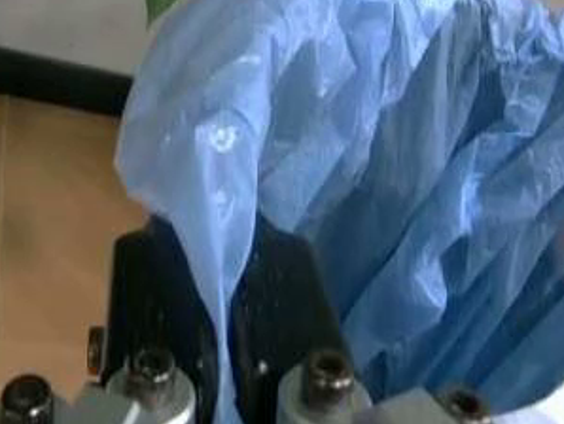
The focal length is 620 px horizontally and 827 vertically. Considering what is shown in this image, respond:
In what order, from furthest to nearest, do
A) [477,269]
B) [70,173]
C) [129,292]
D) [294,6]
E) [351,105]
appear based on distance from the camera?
1. [70,173]
2. [477,269]
3. [351,105]
4. [294,6]
5. [129,292]

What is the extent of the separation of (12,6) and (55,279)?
0.383m

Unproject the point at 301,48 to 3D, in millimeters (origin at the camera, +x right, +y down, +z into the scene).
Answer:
(4, -30, 155)

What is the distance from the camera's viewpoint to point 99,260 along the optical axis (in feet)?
2.543

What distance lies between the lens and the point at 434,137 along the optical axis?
0.202 metres

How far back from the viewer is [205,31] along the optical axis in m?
0.140

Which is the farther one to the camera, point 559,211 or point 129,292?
point 559,211

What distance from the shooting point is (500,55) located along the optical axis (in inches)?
7.94

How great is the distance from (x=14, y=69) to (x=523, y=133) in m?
0.899

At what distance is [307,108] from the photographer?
0.170 metres

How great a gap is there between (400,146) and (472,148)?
0.080 feet

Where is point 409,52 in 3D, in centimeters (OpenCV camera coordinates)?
(3.5, -3.4, 18.7)

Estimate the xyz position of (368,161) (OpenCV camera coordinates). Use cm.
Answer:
(2.5, -1.2, 20.0)

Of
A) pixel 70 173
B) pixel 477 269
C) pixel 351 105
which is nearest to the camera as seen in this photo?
pixel 351 105

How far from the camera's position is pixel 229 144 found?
111 mm

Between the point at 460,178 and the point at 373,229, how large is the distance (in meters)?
0.029

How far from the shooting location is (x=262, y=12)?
14.0 cm

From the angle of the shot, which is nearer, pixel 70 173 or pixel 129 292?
pixel 129 292

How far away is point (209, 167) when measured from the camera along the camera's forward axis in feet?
0.350

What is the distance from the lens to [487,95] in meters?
0.207

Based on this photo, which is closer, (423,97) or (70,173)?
(423,97)

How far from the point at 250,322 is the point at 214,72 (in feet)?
0.130

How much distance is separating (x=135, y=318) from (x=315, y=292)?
33 millimetres
